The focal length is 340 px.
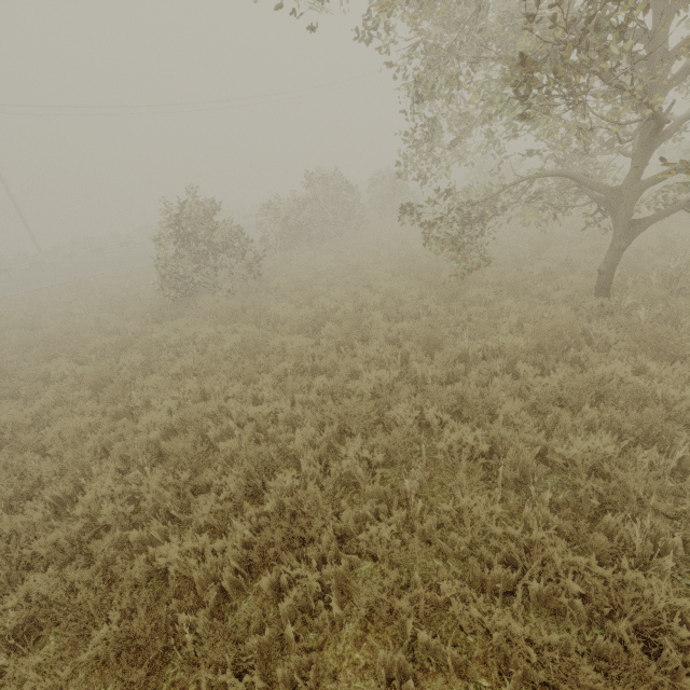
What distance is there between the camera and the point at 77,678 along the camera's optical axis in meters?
3.05

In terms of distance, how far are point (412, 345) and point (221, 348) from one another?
15.7 feet

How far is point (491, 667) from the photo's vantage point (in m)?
2.79

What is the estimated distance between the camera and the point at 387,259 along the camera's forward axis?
12.6 metres

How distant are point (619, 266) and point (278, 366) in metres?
8.16

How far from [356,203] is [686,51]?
53.5 ft

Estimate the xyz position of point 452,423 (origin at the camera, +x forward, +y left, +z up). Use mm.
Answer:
(5047, -1569, -1143)

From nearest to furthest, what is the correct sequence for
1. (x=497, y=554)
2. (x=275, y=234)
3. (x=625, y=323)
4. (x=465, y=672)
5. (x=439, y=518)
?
(x=465, y=672)
(x=497, y=554)
(x=439, y=518)
(x=625, y=323)
(x=275, y=234)

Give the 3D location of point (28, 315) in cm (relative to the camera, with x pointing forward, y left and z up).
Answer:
(1443, 1323, 124)

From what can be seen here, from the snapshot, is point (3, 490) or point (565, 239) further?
point (565, 239)

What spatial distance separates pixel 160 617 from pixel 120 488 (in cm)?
197

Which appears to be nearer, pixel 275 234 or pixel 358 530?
pixel 358 530

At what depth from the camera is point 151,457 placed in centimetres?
534

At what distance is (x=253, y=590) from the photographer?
365cm

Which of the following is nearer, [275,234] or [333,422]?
[333,422]

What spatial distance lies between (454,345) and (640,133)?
4.79 m

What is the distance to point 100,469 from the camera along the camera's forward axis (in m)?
5.23

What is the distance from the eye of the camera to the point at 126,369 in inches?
316

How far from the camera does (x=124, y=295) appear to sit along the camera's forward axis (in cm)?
1503

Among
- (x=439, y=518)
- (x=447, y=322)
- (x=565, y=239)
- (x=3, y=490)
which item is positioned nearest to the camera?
(x=439, y=518)

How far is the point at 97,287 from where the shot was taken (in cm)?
1706

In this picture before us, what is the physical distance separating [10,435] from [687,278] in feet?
45.7

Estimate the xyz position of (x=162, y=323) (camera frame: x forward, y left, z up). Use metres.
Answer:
(11.01, 5.83, 0.67)
